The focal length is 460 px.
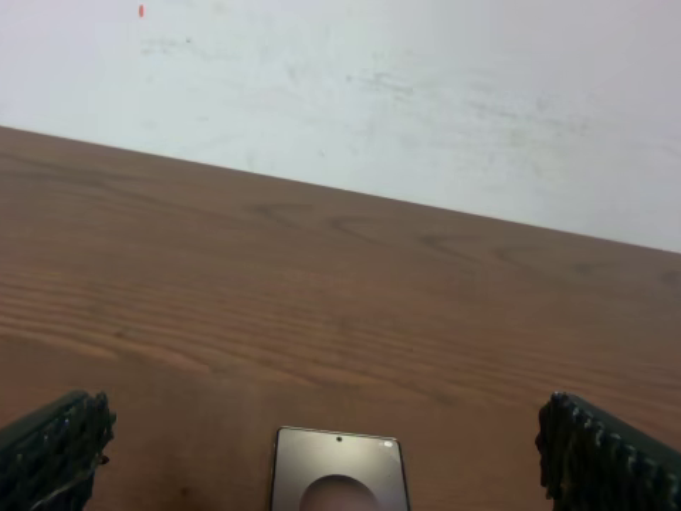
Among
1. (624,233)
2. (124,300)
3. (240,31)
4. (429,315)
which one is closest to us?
(124,300)

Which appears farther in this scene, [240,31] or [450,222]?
[450,222]

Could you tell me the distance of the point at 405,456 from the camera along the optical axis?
290mm

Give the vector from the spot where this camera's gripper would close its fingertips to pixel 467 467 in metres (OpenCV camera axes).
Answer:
(0.084, 0.100, 0.197)

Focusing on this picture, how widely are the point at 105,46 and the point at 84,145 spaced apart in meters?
0.122

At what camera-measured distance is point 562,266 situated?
56.6 cm

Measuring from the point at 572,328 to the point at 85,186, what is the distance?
1.702ft

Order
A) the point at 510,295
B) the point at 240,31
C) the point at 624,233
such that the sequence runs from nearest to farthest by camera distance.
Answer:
1. the point at 510,295
2. the point at 240,31
3. the point at 624,233

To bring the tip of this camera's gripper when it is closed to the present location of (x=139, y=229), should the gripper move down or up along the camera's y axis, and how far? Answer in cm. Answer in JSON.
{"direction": "up", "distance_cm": 5.9}

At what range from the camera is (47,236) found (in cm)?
39.5

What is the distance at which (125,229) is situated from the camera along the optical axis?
0.430 metres

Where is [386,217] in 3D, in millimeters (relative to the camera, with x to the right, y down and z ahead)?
(57, -46, 574)

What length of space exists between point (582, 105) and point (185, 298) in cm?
52.9

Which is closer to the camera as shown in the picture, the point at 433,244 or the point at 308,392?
the point at 308,392

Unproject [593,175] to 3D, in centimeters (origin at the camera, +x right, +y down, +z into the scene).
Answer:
(34.4, -10.9, 63.5)

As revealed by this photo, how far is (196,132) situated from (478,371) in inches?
17.20

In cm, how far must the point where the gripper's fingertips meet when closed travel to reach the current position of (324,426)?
21.3

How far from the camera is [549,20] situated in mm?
531

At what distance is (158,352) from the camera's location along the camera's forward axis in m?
0.314

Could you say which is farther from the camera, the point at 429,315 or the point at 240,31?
the point at 240,31

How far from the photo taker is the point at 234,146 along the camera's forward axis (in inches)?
23.29

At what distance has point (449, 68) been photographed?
55.3 cm

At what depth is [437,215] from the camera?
0.616m

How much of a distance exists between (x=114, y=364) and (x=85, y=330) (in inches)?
1.55

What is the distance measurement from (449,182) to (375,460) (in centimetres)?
43.9

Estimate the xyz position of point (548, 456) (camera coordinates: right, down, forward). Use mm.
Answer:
(43, 42, 96)

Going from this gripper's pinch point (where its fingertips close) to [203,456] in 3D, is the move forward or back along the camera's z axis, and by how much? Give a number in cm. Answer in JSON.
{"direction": "forward", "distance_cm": 16.3}
